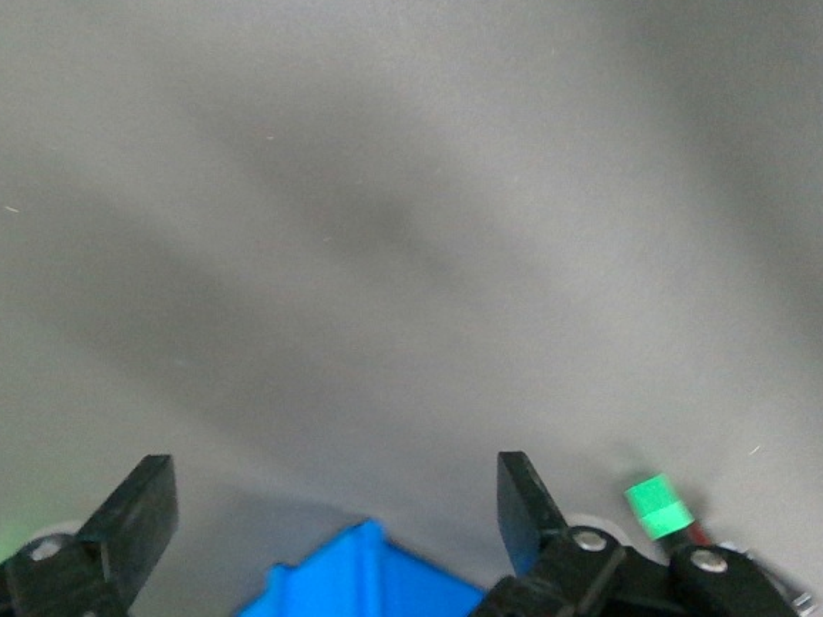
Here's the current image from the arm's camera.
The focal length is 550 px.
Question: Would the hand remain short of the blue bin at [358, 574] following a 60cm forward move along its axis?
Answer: Nope.

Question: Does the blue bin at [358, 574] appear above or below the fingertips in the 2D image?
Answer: Below.

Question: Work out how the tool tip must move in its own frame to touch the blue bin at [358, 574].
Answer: Left: 0.4cm; down: 22.9cm; forward: 30.9cm.

